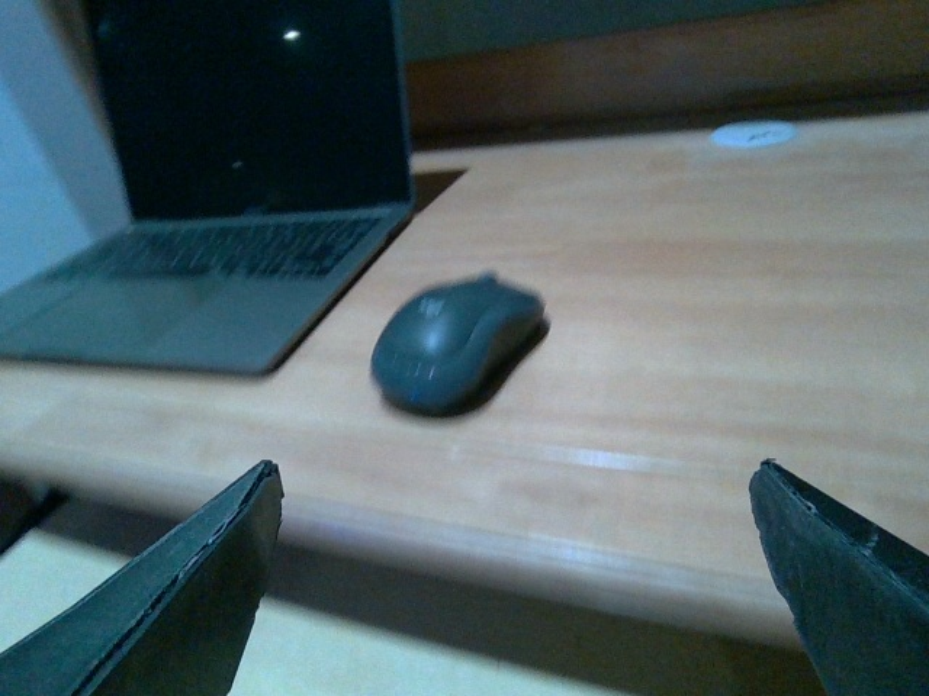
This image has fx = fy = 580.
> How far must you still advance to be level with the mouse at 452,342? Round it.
The mouse at 452,342 is 6 inches ahead.
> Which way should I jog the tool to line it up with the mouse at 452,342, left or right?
The mouse at 452,342? left.
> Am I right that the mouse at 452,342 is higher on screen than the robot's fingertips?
Yes.
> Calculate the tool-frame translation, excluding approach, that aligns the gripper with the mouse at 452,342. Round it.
Shift 1 inch to the left and 2 inches down.
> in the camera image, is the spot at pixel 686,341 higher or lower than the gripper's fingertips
In the camera image, the spot at pixel 686,341 appears higher than the gripper's fingertips.
